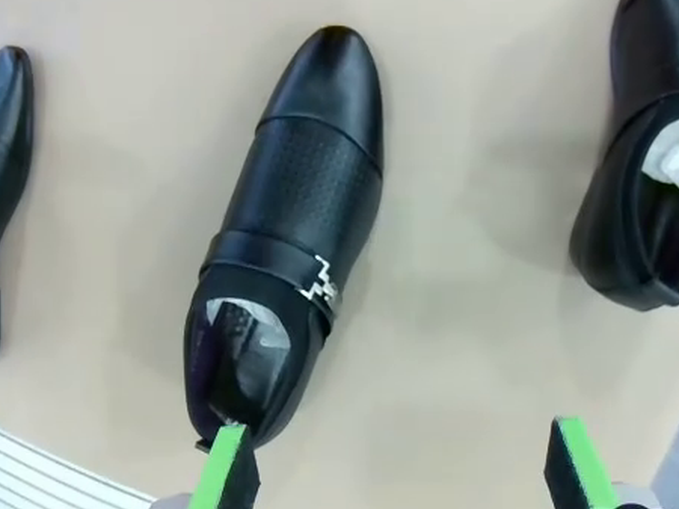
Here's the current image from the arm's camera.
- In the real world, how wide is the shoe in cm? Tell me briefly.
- 8.3 centimetres
